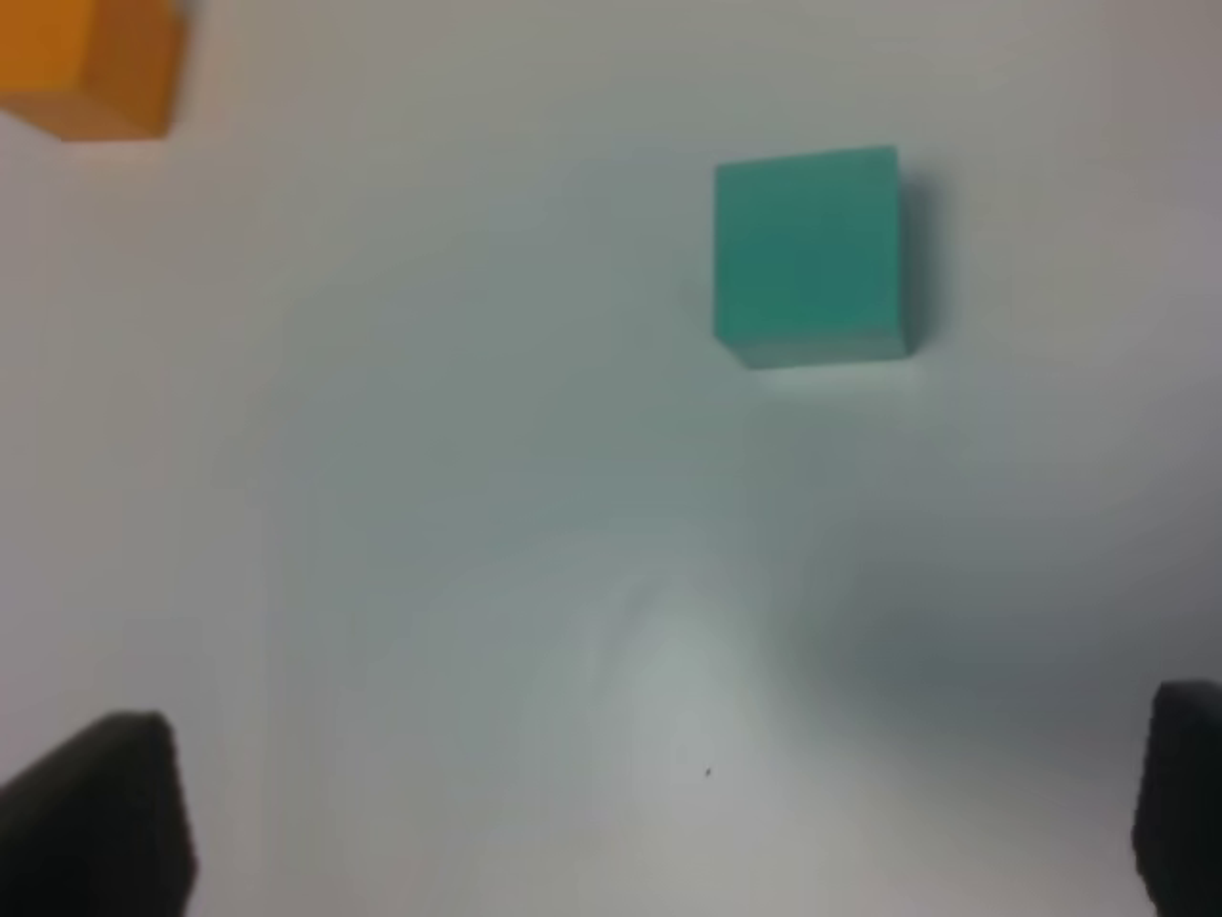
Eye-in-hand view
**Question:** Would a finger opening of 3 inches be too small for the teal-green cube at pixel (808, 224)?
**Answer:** no

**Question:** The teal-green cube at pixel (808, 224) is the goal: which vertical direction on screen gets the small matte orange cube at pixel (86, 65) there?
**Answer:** down

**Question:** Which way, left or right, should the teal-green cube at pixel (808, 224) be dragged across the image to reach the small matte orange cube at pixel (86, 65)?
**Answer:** left

